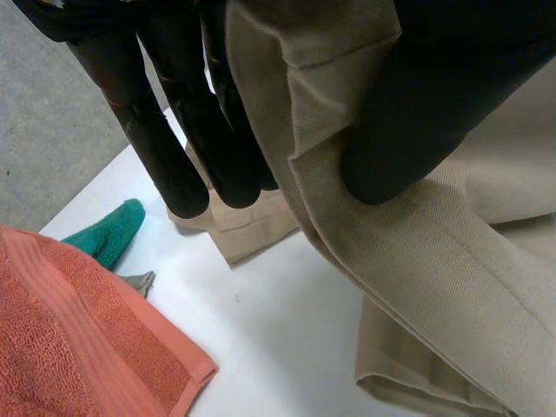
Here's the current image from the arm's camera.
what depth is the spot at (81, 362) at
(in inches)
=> 9.5 inches
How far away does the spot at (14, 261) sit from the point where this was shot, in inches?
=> 10.8 inches
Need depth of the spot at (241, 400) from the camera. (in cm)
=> 20.5 centimeters
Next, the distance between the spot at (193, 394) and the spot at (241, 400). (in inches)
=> 1.4 inches
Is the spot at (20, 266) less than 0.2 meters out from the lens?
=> no
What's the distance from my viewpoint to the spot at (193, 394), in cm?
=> 21.7 centimeters
